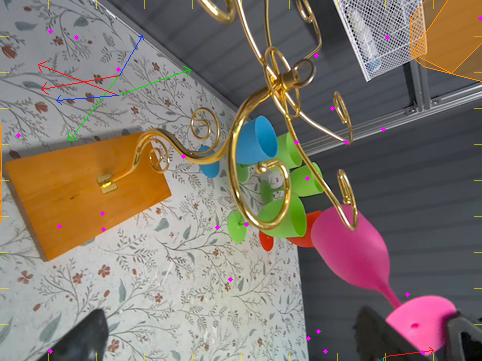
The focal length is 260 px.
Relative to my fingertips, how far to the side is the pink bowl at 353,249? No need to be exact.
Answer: 0.15 m right
